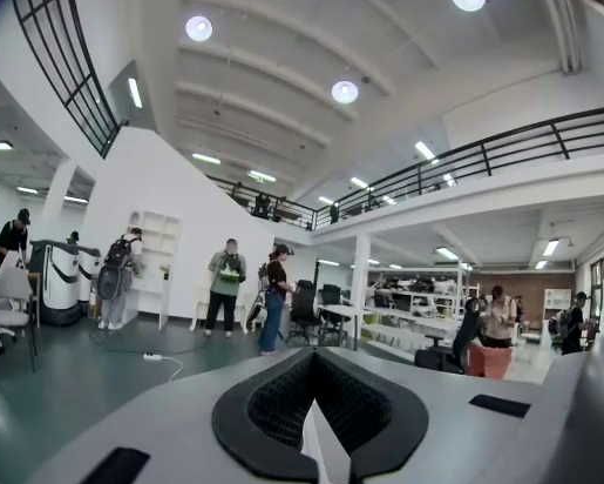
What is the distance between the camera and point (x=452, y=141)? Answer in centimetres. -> 255.8 centimetres
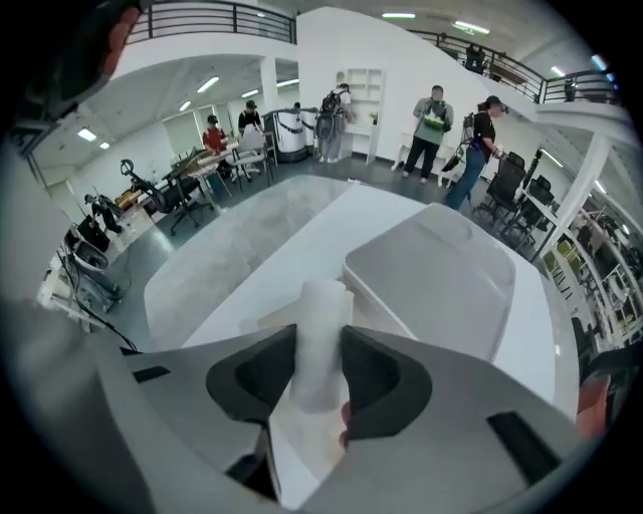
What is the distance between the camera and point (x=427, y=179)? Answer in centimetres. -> 203.2 centimetres
